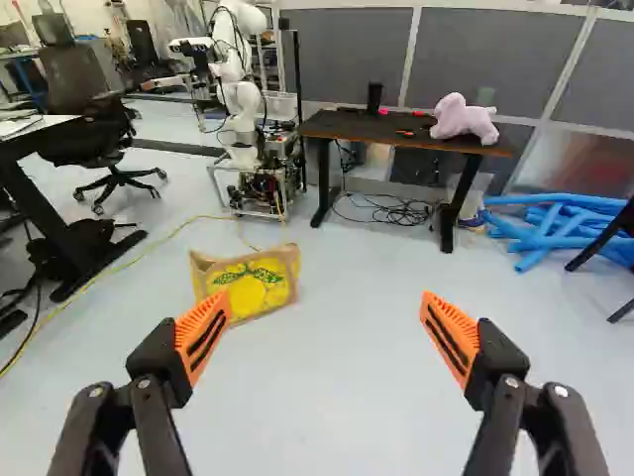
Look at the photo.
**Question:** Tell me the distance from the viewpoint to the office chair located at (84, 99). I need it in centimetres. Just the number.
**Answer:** 146.9

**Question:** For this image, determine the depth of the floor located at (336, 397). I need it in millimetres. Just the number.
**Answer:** 877

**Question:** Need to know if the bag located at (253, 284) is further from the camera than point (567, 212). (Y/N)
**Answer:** N

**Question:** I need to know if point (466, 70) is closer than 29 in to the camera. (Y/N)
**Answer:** N

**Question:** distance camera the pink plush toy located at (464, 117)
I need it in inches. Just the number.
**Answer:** 42.0

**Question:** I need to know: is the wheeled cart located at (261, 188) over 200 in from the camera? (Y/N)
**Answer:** N

